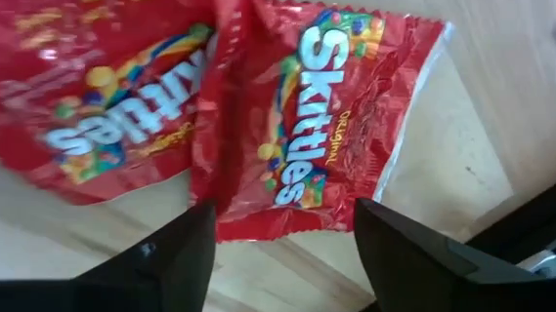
Say the depth of the surface at (110, 253). A rough figure will do. Don't use digits.
Answer:
Twelve centimetres.
what depth is the surface at (294, 153) at
A rough figure will do. Don't use digits.
Answer:
Ten centimetres.
What's the distance from my viewpoint to the surface at (46, 73)? A rough figure will do. Don't use digits.
Answer:
Seven centimetres.
Please tell me the depth of the surface at (88, 176) as seen from the camera. A rough figure will do. Don't use digits.
Answer:
Nine centimetres.
Is the surface at (248, 69) or is the surface at (342, 286) the farther one from the camera?
Answer:
The surface at (342, 286).
What depth does the camera see the surface at (177, 61) at? A rough figure will do. Don't use digits.
Answer:
Eight centimetres.
Q: distance between the surface at (177, 61) and the surface at (248, 69)? A rough figure will do. Don't use digits.
Answer:
Two centimetres.
